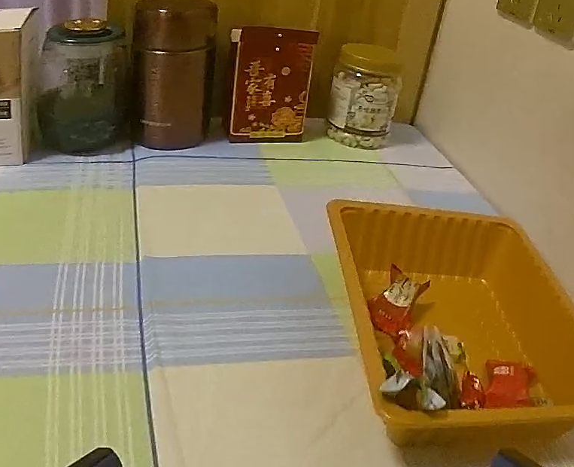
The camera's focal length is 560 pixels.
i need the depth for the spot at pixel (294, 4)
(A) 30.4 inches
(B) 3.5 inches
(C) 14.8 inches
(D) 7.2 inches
(A) 30.4 inches
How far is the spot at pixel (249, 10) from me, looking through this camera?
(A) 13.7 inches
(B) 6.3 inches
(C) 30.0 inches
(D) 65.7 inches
(C) 30.0 inches
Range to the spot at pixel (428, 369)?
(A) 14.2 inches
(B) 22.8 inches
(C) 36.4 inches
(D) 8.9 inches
(A) 14.2 inches
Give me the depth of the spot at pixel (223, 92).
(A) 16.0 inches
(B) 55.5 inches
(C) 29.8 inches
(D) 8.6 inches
(C) 29.8 inches
